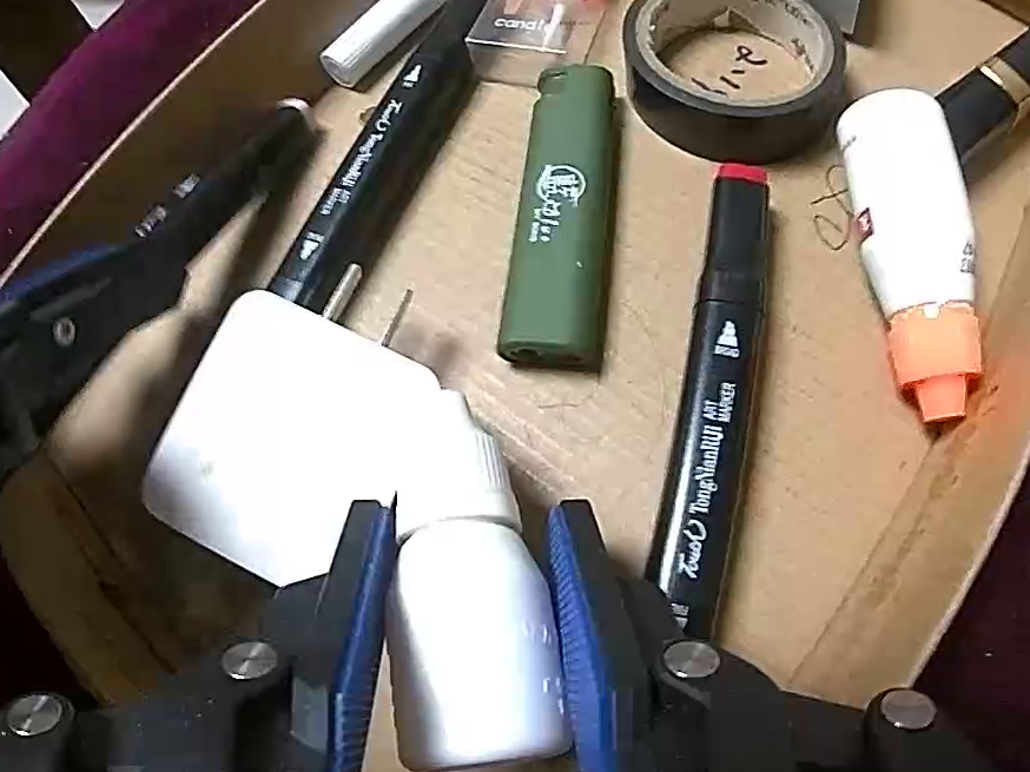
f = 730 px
vertically in the picture, does the white bottle go down or up to reach the white charger? Answer in JSON.
=> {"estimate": "up"}
left or right: which way does the white charger go to reach the white bottle? Answer in JSON.
=> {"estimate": "right"}
With the gripper fingers opening to 10 millimeters, is the white bottle too wide to fit between them? Answer in JSON.
=> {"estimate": true}
